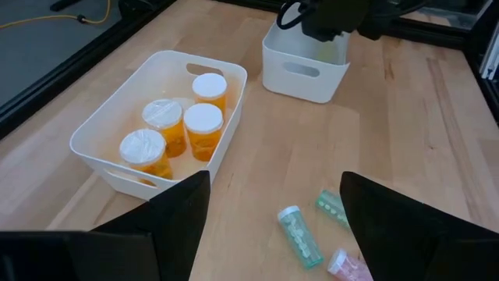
What's the grasp width for the white cap at pixel (x=203, y=119)? No need to be exact.
4 centimeters
How far is the white cap at pixel (x=203, y=119) from where the picture was taken? No need to be exact.
29 centimeters
Find the distance between the white bin at pixel (x=161, y=79) and the camera. No need to be exact.
37 centimeters
